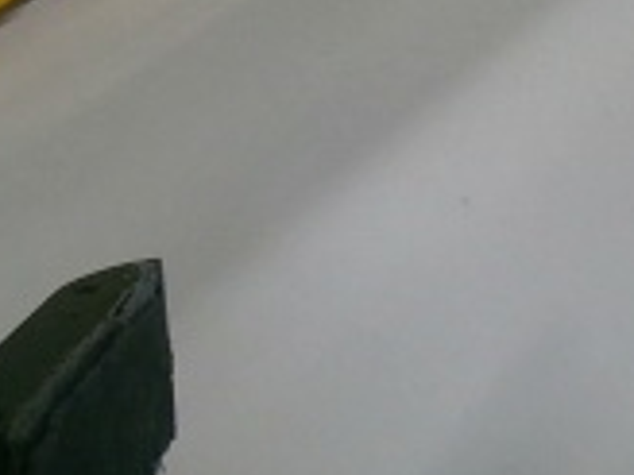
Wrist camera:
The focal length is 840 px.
Estimate the camera's range to the point at x=148, y=52.
[A] 0.566 metres
[B] 0.266 metres

[B]

Depth estimate for the point at x=396, y=314, please.
[A] 0.205 metres
[B] 0.109 metres

[A]

What is the distance between the camera and the point at x=299, y=13?
[A] 0.283 metres
[B] 0.142 metres
[C] 0.563 metres

[A]

Find the depth of the point at x=326, y=403.
[A] 0.188 metres
[B] 0.865 metres
[C] 0.404 metres
[D] 0.088 metres

[A]

How far into the scene is the point at x=9, y=229, counting from the camera?
[A] 0.024 metres
[B] 0.104 metres
[C] 0.218 metres
[D] 0.050 metres

[C]

I'd like the distance from the camera to the point at x=605, y=191.
[A] 0.235 metres
[B] 0.120 metres

[A]

